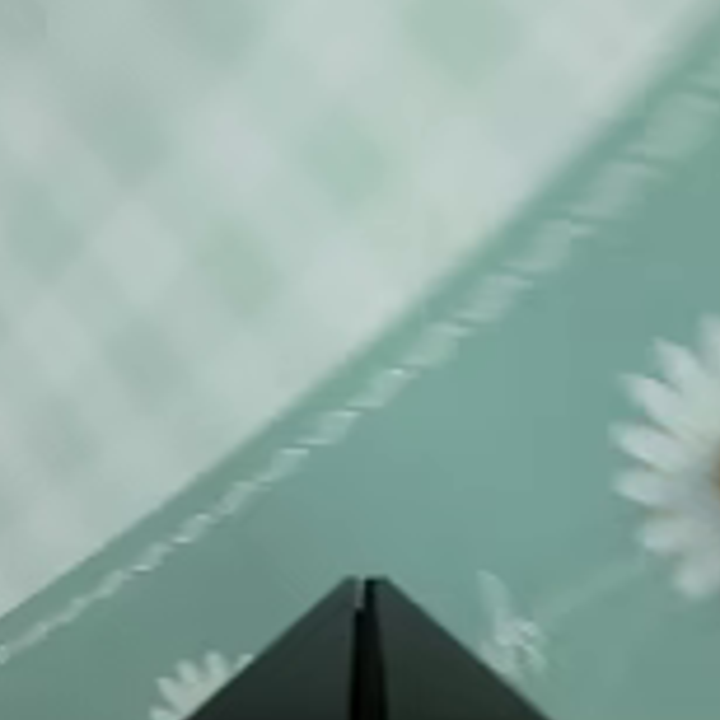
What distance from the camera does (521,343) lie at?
464 mm

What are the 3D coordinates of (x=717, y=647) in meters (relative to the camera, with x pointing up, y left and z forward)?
(-0.122, -0.151, 0.451)

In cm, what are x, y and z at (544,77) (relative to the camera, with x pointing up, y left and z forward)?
(11.5, -7.5, 44.2)

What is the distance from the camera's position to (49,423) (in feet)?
1.913

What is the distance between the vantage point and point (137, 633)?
582 millimetres

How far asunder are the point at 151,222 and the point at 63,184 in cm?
5.4

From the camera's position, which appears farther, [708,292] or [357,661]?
[708,292]

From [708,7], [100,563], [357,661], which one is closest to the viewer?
[357,661]

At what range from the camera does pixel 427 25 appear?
45.6 centimetres

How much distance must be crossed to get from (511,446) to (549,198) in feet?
0.357

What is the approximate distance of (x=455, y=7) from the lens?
450mm

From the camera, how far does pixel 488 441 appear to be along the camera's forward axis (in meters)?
0.477

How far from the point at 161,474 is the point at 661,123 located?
30.0 centimetres

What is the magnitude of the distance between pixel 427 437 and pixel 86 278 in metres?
0.200

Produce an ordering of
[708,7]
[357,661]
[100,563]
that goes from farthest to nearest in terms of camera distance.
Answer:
[100,563] → [708,7] → [357,661]

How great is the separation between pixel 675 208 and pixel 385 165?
0.414 ft

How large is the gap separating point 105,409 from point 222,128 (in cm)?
16.3

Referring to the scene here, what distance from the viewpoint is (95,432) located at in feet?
1.872

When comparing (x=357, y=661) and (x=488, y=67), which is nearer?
(x=357, y=661)

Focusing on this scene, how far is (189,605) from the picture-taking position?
0.564 metres

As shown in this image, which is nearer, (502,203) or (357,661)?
(357,661)

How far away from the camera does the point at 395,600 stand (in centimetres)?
18.3

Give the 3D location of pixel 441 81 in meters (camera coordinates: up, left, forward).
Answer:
(0.118, -0.035, 0.460)
